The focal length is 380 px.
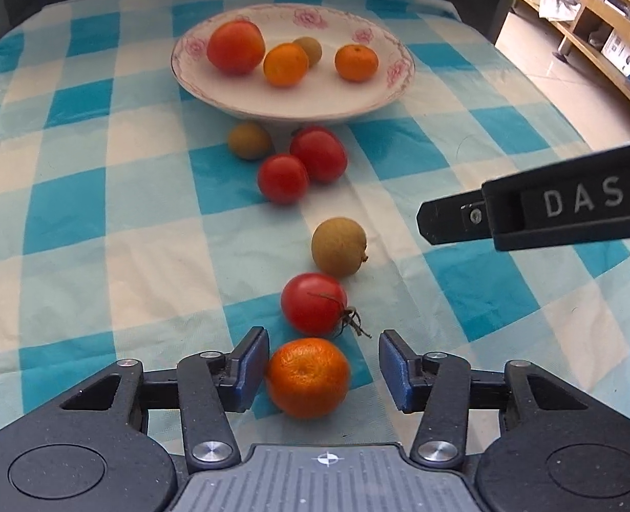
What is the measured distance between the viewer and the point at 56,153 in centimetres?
21.5

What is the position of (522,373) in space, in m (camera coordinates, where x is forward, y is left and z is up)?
(0.087, -0.055, -0.031)

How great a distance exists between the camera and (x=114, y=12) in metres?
0.296

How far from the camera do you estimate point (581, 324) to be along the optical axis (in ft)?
0.620

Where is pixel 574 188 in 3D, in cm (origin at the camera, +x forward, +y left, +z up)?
(6.4, -5.2, 1.4)

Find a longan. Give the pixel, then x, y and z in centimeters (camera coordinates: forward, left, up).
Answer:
(250, 140), at (22.1, 3.9, 6.9)

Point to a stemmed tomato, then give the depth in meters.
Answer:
(314, 303), 0.163 meters

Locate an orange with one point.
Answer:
(308, 377)

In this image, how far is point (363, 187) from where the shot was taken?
230 mm

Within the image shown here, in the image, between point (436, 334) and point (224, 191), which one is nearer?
point (436, 334)

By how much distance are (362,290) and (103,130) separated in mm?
209

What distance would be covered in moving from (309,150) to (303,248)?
0.057m

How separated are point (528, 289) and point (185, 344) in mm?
189

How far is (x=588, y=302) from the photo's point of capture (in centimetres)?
19.7

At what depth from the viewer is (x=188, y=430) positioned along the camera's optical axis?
2.73 inches

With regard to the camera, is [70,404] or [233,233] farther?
[233,233]

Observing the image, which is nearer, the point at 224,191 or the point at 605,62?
the point at 224,191

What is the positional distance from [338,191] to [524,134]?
181 mm

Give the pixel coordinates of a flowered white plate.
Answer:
[236,101]

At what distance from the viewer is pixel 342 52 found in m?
0.264

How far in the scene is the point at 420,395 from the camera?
0.331 ft
